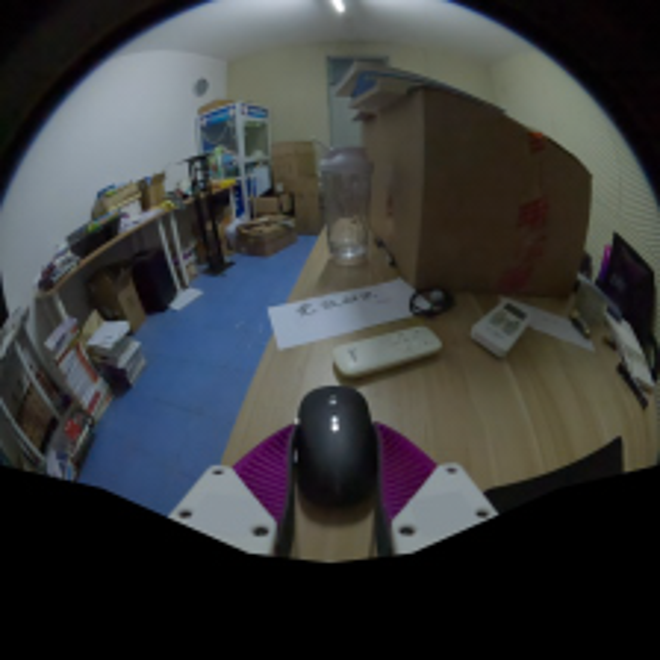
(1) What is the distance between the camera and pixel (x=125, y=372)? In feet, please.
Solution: 3.5 feet.
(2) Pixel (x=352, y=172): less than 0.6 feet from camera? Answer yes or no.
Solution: No.
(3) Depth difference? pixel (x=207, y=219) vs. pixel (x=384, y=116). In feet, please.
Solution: 6.0 feet.
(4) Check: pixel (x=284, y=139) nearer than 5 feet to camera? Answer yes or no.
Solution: No.
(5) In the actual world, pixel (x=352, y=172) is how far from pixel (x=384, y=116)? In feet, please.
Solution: 0.5 feet.
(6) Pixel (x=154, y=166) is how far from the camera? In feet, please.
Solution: 5.8 feet.
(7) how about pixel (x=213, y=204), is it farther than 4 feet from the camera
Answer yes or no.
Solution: Yes.
